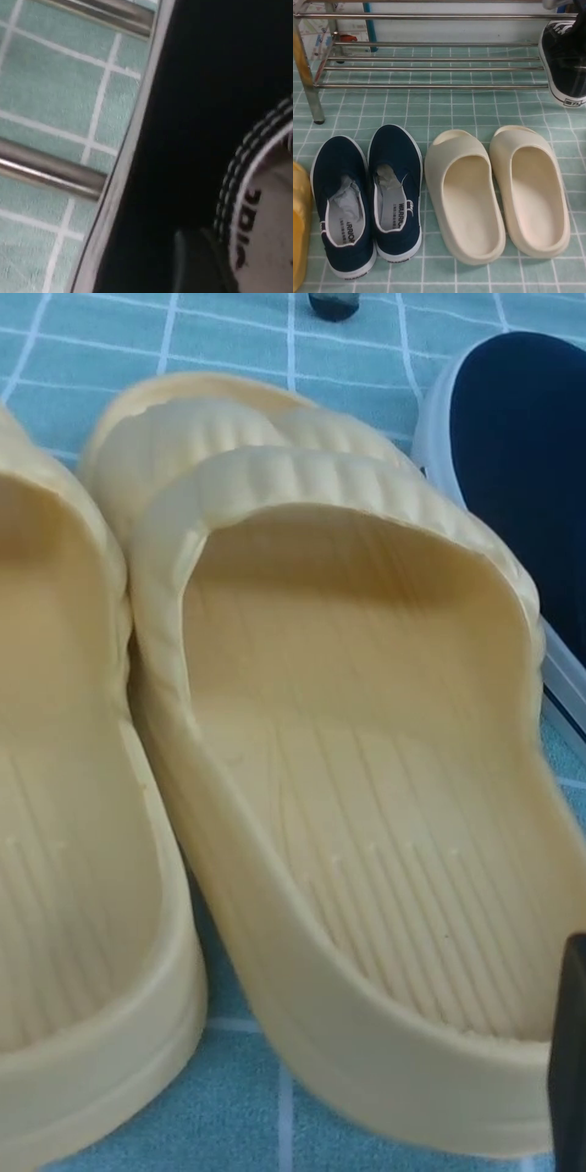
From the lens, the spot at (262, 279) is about 7.0 inches away.
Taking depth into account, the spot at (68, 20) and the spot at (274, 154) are 5.2 inches apart.
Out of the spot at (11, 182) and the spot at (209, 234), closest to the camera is the spot at (209, 234).
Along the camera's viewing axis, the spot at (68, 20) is 10.4 inches out.
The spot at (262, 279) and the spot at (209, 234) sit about 2.9 inches from each other.
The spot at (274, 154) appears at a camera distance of 6.6 inches.
